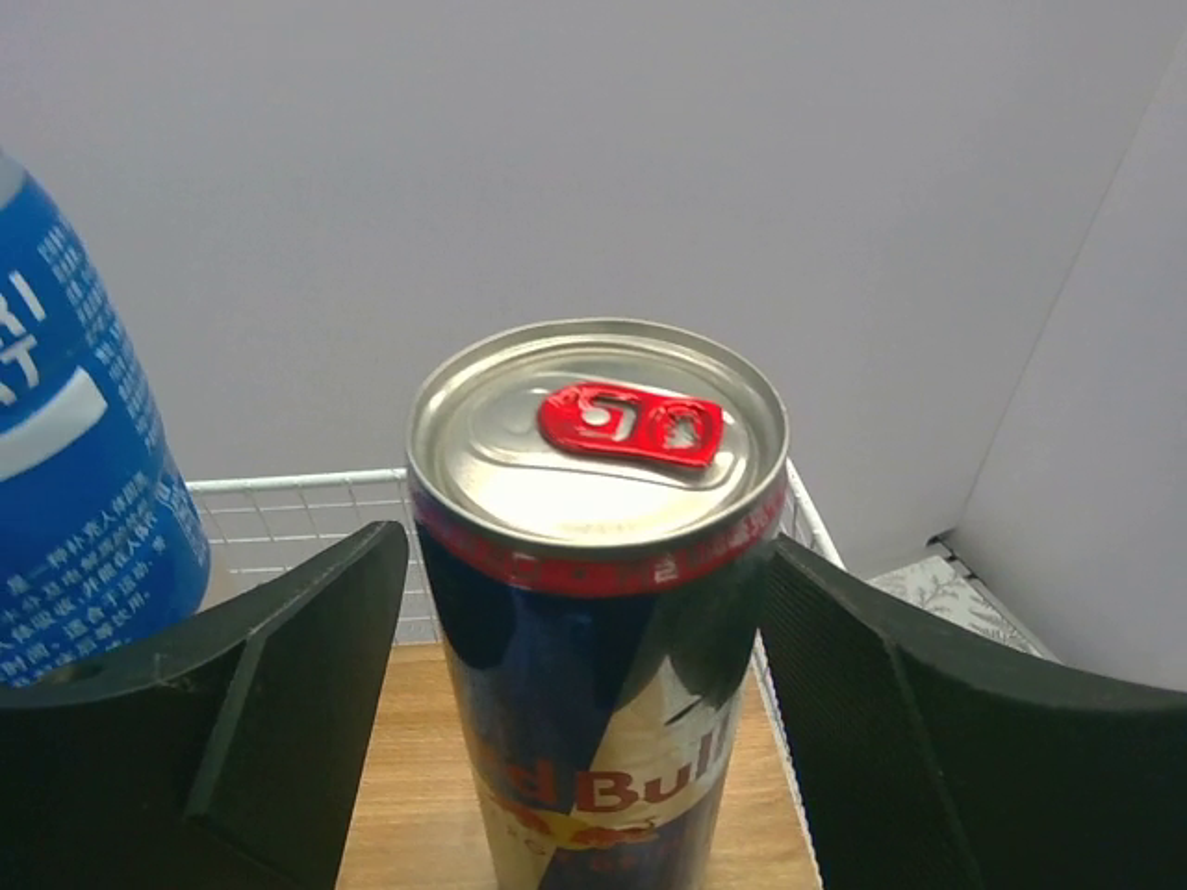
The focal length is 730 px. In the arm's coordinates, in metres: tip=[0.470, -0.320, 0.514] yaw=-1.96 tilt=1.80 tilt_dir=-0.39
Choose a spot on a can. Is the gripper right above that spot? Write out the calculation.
Can: at (599, 458)
Spot straight below the gripper: (572, 539)
Error right in the image ~ 0.004 m
Error up in the image ~ -0.034 m (measured in the arm's xy plane; from this camera angle, the point appears above the landing spot)
Image right, in the arm's axes = (cos(yaw), sin(yaw)) = (cos(-1.96), sin(-1.96)) = (-0.379, -0.925)
Image up, in the arm's axes = (-sin(yaw), cos(yaw)) = (0.925, -0.379)
Move = error right * image right + error up * image up = 0.004 * (-0.379, -0.925) + (-0.034) * (0.925, -0.379) = (-0.033, 0.009) m
Target = tip + move = (0.470, -0.320) + (-0.033, 0.009) = (0.437, -0.311) m
Distance to move = sqrt((-0.033)**2 + 0.009**2) = 0.034 m
Lined up (within 0.02 m)? 0.034 >= 0.02, so no
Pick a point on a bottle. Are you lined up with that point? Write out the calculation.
Bottle: at (104, 547)
Spot straight below the gripper: (572, 539)
Error right in the image ~ -0.063 m
Error up in the image ~ -0.038 m
Image right, in the arm's axes = (cos(yaw), sin(yaw)) = (cos(-1.96), sin(-1.96)) = (-0.379, -0.925)
Image up, in the arm's axes = (-sin(yaw), cos(yaw)) = (0.925, -0.379)
Move = error right * image right + error up * image up = -0.063 * (-0.379, -0.925) + (-0.038) * (0.925, -0.379) = (-0.011, 0.073) m
Target = tip + move = (0.470, -0.320) + (-0.011, 0.073) = (0.459, -0.247) m
Distance to move = sqrt((-0.011)**2 + 0.073**2) = 0.074 m
Lined up (within 0.02 m)? 0.074 >= 0.02, so no
